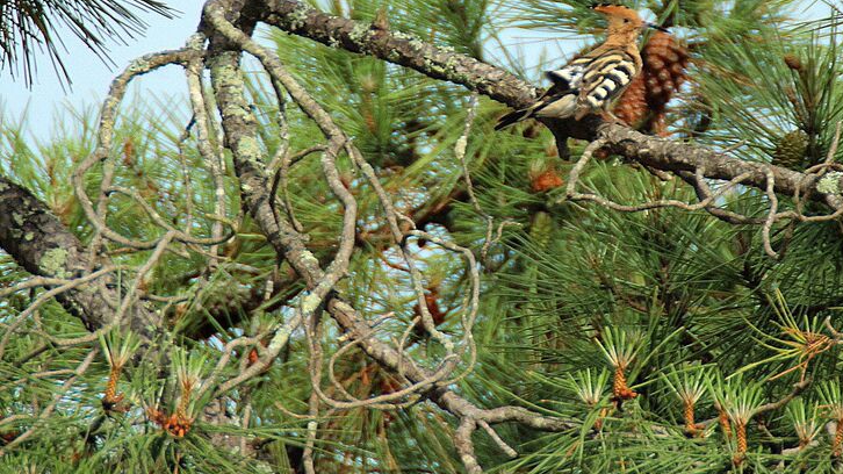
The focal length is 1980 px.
> How much distance separates the camera from the brown pine cone located at 654,84 in centimetres? Number only.
292
> Estimate depth: the surface at 430,59. [centimetres] Number only.
229
> Estimate the camera's range to the surface at 830,120. [centimetres] Number only.
231
> Give me the range from the camera to the hoopoe bird. [centimetres] Number only.
250
